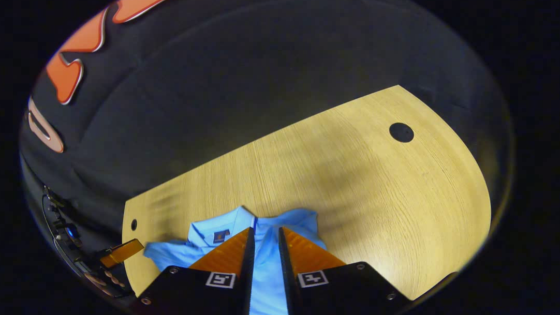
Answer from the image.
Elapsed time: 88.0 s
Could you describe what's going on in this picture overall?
A wide, round fisheye view looks over a light wood-grain table with a blue collared shirt lying at its near edge. Two black and orange gripper fingers with square black-and-white markers reach in from the bottom. The background is mostly dark, with large orange shapes at the upper left.
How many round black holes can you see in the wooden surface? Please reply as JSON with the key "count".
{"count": 2}
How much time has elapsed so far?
The elapsed time is 88.0 seconds.
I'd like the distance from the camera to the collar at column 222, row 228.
0.286 metres.
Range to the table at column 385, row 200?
0.228 metres.
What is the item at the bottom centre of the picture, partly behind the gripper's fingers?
A light blue collared shirt
